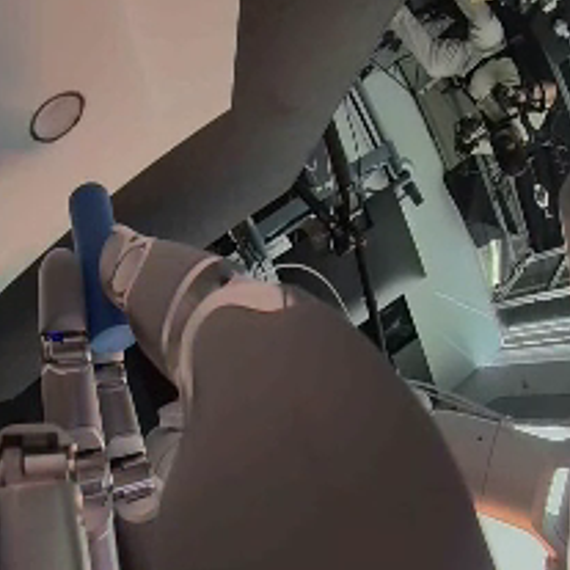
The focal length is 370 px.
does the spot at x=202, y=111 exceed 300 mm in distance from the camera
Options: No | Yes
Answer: No
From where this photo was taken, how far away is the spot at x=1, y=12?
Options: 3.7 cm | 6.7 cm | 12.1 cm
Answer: 6.7 cm
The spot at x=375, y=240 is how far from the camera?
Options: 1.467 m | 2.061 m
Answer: 1.467 m
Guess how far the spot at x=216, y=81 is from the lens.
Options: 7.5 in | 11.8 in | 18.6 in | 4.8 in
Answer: 7.5 in
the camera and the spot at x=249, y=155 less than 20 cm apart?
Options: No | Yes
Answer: No
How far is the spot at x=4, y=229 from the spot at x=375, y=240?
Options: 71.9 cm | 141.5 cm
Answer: 141.5 cm
